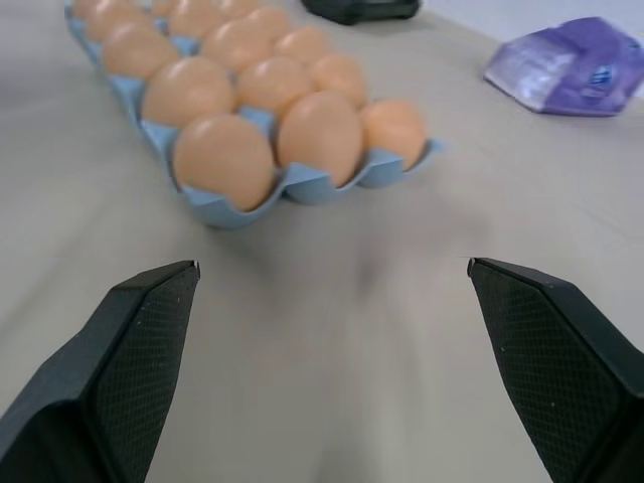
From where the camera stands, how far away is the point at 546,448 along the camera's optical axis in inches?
2.77

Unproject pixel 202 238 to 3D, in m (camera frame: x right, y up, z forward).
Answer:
(-0.053, 0.001, 0.185)

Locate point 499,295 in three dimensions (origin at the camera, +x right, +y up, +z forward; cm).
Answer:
(4.2, -1.2, 9.0)

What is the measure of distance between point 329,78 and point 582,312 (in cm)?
18.3

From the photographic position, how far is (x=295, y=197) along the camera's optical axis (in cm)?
20.0

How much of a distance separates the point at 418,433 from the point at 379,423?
0.013 m

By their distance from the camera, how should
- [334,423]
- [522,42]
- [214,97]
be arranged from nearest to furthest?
[334,423] < [214,97] < [522,42]

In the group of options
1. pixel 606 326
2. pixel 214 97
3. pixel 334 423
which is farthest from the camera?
pixel 214 97

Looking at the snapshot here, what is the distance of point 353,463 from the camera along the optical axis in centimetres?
12.2

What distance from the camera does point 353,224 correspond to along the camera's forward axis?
0.208m

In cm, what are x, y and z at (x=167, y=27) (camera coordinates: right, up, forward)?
(-9.5, 13.7, 25.1)

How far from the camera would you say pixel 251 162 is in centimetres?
16.4

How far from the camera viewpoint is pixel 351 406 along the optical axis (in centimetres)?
13.6

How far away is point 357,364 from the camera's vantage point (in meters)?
0.147

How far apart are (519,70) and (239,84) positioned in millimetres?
337

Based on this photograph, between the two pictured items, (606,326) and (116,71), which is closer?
(606,326)

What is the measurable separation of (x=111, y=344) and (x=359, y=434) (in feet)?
0.311

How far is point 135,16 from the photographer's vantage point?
23.6cm

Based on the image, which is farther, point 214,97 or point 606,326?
point 214,97

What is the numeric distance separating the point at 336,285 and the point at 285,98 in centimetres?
9.5

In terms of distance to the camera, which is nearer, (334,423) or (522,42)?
(334,423)

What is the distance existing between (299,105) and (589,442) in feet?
0.540

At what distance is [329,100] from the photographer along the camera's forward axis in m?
0.185
